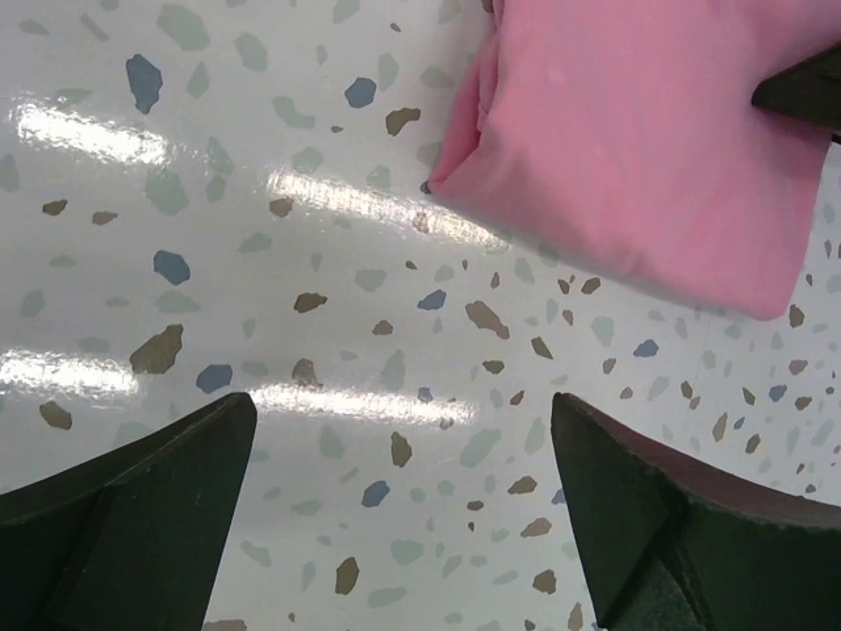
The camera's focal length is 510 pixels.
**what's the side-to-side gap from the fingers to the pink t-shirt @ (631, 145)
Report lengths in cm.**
11.1 right

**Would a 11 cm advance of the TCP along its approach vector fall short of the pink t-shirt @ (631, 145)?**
Yes

